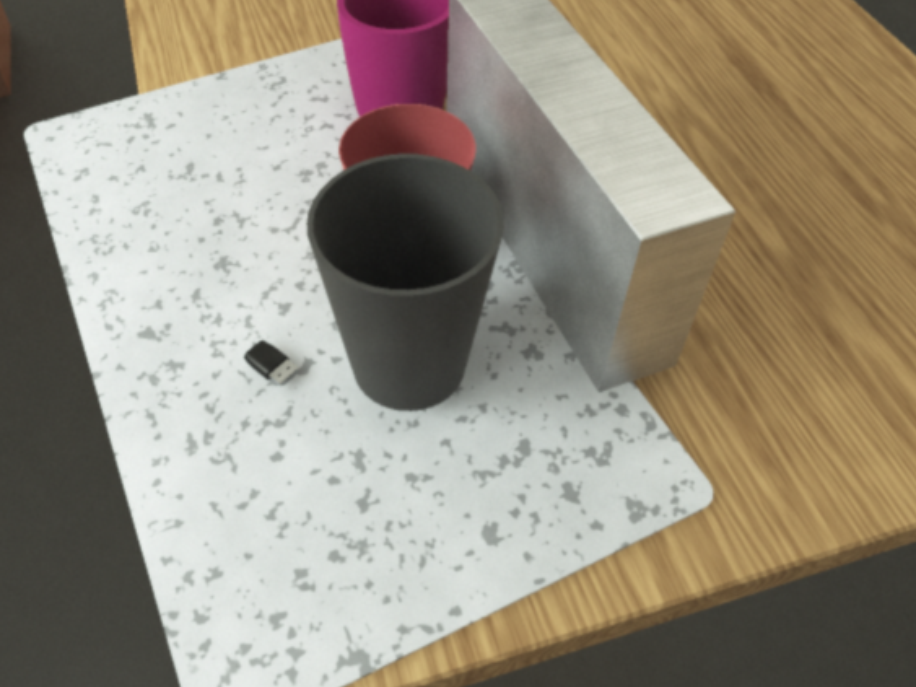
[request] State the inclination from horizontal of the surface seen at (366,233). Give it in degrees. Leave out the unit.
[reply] 83
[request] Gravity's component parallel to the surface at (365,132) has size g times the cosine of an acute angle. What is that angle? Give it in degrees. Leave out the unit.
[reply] 9
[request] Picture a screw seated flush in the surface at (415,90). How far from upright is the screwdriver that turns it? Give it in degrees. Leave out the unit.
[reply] 84
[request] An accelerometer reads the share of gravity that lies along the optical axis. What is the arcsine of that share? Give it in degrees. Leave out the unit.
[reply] 53
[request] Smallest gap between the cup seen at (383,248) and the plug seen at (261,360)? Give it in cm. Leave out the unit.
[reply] 2.8
